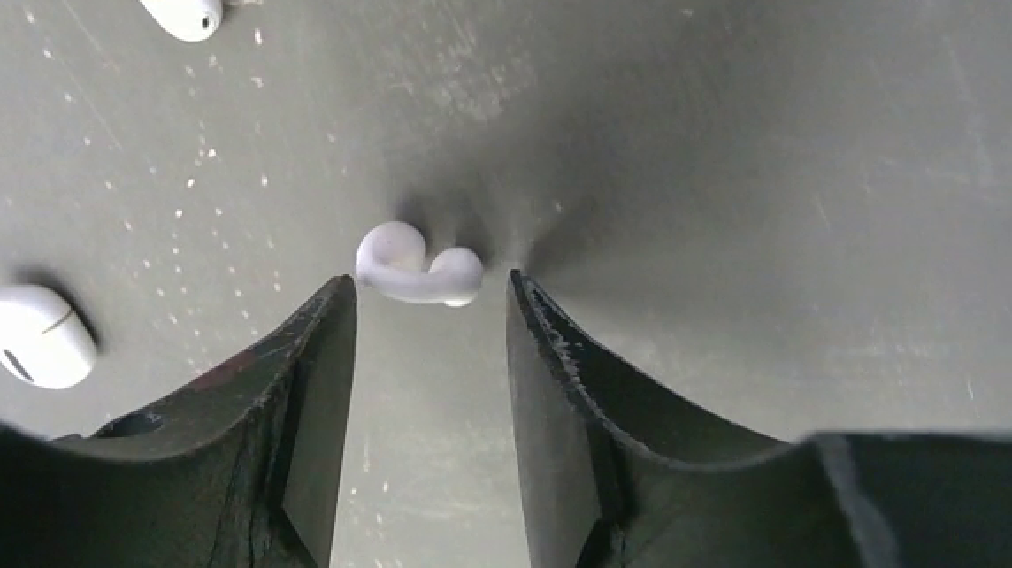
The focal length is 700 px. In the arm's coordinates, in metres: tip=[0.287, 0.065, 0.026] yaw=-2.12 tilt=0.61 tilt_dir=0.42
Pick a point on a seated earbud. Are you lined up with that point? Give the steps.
Seated earbud: at (391, 252)
Where the gripper would land if lowered straight down: (440, 280)
Error right in the picture ≈ -0.013 m
Error up in the picture ≈ 0.002 m
Picture right, in the arm's axes = (cos(yaw), sin(yaw)) = (cos(-2.12), sin(-2.12)) = (-0.522, -0.853)
Picture up, in the arm's axes = (-sin(yaw), cos(yaw)) = (0.853, -0.522)
Move = error right × picture right + error up × picture up = -0.013 × (-0.522, -0.853) + 0.002 × (0.853, -0.522) = (0.008, 0.010) m
Goal = tip + move = (0.287, 0.065) + (0.008, 0.010) = (0.295, 0.075) m
Length of the move = √(0.008² + 0.010²) = 0.013 m
Lined up (within 0.02 m)? 0.013 < 0.02, so yes
